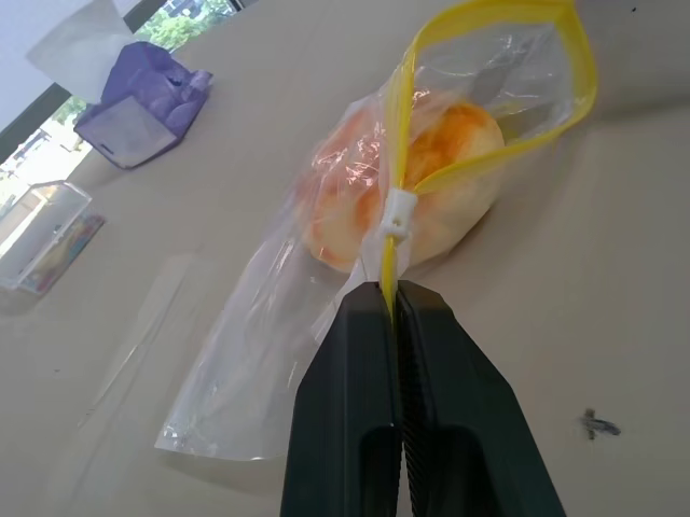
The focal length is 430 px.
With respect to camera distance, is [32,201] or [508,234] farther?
[32,201]

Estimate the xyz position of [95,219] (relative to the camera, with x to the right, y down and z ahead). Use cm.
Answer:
(-21.6, -3.9, 36.3)

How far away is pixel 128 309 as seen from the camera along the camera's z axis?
259mm

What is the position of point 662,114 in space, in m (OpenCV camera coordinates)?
(0.112, -0.053, 0.148)

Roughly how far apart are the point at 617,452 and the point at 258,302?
0.145 meters

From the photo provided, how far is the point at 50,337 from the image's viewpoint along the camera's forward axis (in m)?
0.292

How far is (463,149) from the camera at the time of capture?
14.0cm

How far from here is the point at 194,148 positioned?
0.370 metres

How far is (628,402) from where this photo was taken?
0.106 m

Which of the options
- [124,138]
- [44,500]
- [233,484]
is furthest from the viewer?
[124,138]

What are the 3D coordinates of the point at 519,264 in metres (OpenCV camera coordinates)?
(0.059, 0.000, 0.144)

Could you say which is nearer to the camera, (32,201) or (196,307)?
(196,307)

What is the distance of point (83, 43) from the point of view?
0.366 m

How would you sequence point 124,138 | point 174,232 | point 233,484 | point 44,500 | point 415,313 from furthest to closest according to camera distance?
point 124,138 > point 174,232 > point 44,500 > point 233,484 > point 415,313

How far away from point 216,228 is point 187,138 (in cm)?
17.8

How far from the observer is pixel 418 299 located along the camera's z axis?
0.275 feet

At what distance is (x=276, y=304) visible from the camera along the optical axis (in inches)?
7.43

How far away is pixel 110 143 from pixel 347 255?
341 mm

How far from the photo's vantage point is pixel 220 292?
0.719 feet

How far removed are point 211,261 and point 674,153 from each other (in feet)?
0.705

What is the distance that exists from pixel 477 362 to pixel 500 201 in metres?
0.108

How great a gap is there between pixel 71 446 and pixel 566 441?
220mm

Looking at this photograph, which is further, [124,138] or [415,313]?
[124,138]
